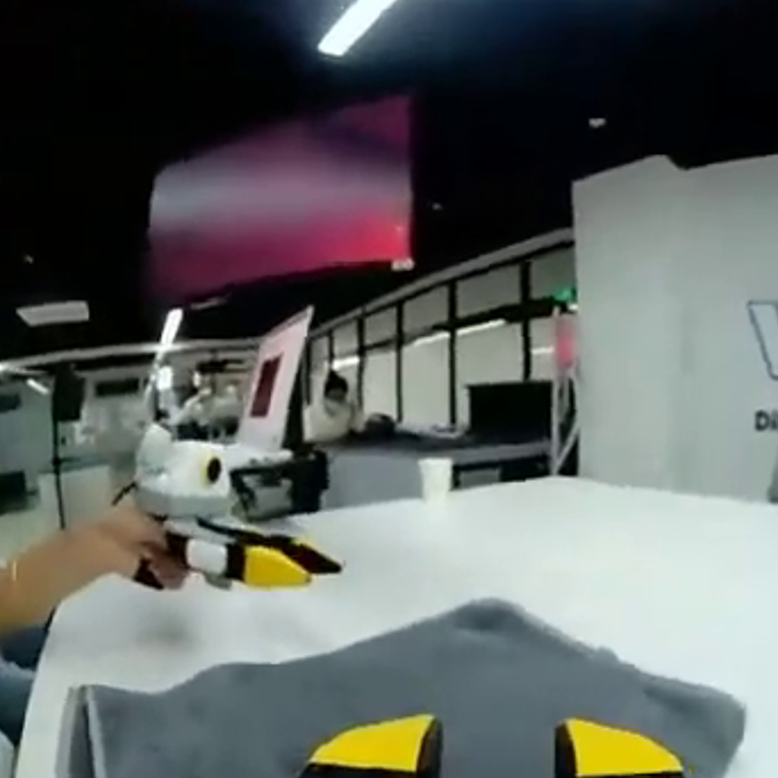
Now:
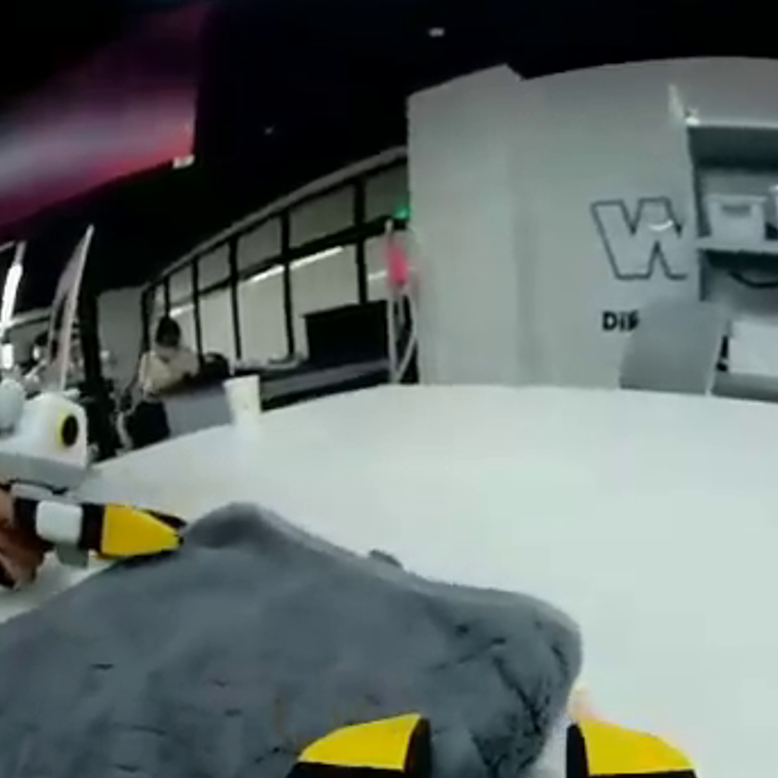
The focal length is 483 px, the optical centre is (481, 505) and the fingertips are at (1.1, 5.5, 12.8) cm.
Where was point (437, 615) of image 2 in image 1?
[654, 695]
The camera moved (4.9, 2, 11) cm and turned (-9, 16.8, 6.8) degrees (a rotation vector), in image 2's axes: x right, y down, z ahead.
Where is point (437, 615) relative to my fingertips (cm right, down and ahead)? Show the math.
In image 1: (654, 695)
Lens distortion: too large to triangulate
Estimated depth ≈ 16.0 cm
Right of the camera = (x − centre x) × depth ÷ focal length = (437 − 481) × 16.0 ÷ 483 = -1.5 cm
Down from the camera = (y − centre y) × depth ÷ focal length = (615 − 505) × 16.0 ÷ 483 = 3.6 cm
From the fingertips = (right, down, depth) − fingertips = (-1.5, 3.6, 16.0) − (1.1, 5.5, 12.8) = (-2.6, -1.9, 3.2) cm
Between the fingers? no
